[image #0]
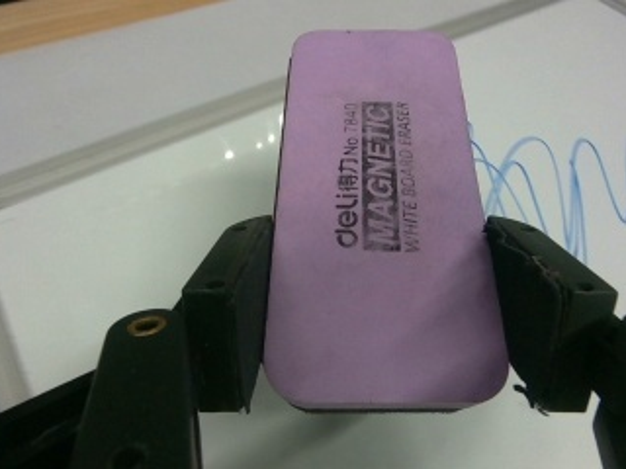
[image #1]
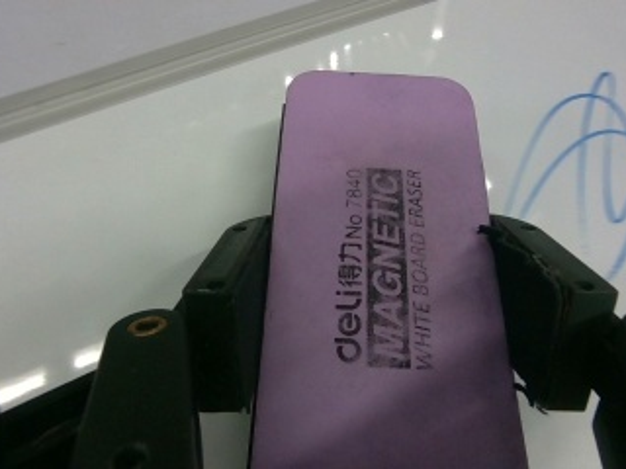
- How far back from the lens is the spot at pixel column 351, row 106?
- approx. 3.8 inches
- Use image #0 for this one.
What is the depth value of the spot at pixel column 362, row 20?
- approx. 11.3 inches
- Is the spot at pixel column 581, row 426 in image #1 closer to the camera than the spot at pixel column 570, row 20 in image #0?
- yes
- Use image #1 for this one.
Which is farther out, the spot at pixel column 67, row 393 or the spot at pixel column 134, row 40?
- the spot at pixel column 134, row 40
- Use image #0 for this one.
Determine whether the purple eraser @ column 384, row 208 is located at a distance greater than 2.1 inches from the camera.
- yes
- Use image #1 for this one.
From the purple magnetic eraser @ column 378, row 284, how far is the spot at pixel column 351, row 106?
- approx. 1.7 inches
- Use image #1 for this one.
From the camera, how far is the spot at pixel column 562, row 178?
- approx. 5.2 inches
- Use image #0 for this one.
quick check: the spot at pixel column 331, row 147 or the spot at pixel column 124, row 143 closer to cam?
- the spot at pixel column 331, row 147
